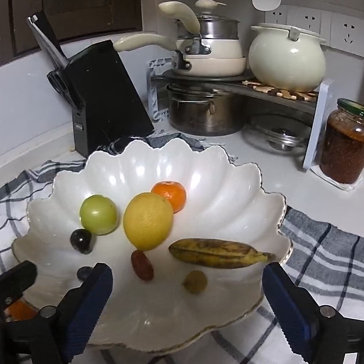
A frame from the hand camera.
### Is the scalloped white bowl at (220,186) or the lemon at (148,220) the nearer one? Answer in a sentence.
The lemon is the nearer one.

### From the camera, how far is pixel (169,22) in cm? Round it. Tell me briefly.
Depth: 51 centimetres.

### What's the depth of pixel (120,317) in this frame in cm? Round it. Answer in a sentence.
It's roughly 18 centimetres from the lens.

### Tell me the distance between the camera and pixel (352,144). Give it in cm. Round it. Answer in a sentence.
The camera is 30 centimetres from pixel (352,144).

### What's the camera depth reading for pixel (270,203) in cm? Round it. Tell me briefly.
Approximately 23 centimetres.

